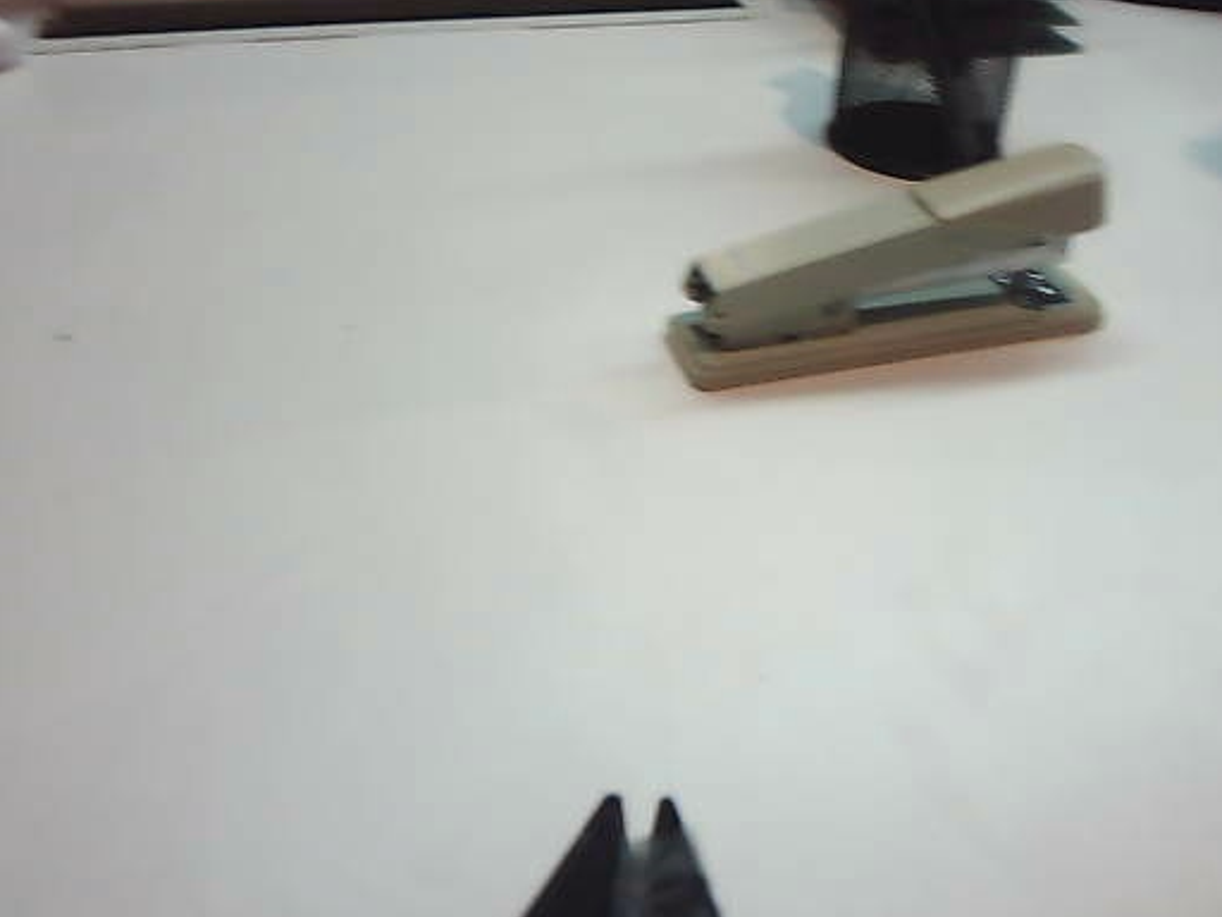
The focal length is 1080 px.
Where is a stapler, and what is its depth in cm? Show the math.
Location: (936, 268)
Edges: (689, 298), (1067, 239)
Apparent span = √((1067 − 689)² + (298 − 239)²) = 383 px
Actual span ≈ 13.2 cm
Depth = focal length × actual span / apparent span = 1080 × 13.2 / 383 = 37.2 cm
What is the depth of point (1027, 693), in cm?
26.3
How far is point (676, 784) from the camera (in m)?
0.24
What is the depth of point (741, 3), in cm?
65.6
